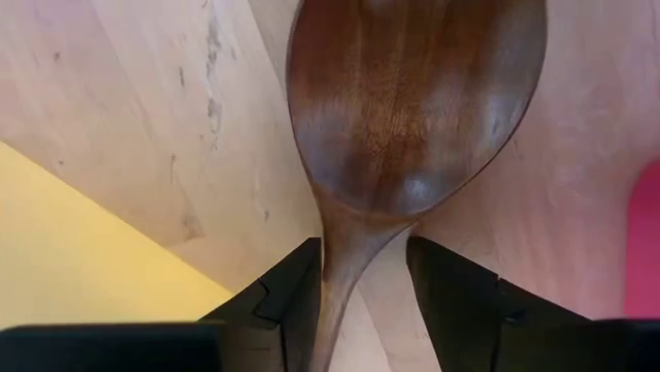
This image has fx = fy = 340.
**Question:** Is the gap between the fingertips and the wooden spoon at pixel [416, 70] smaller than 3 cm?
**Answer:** No

